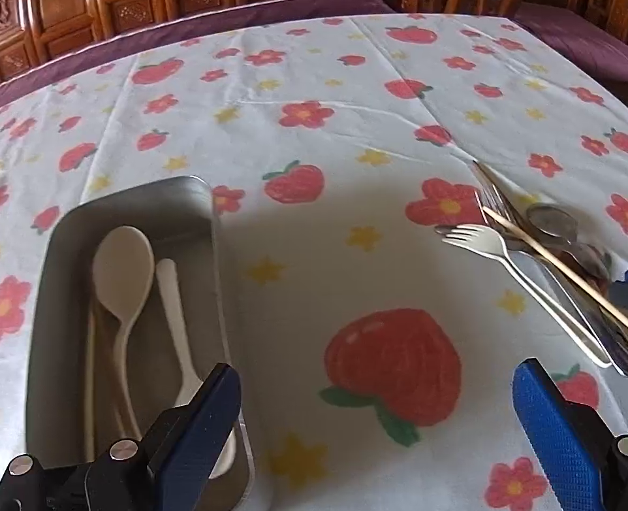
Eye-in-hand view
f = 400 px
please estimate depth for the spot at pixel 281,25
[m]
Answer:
0.582 metres
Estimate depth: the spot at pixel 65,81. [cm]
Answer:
55.2 centimetres
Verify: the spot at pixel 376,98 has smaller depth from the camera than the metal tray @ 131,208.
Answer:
no
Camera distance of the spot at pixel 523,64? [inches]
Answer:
18.8 inches
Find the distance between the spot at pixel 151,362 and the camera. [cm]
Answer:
23.1 centimetres
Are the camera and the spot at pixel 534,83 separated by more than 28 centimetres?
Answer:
yes
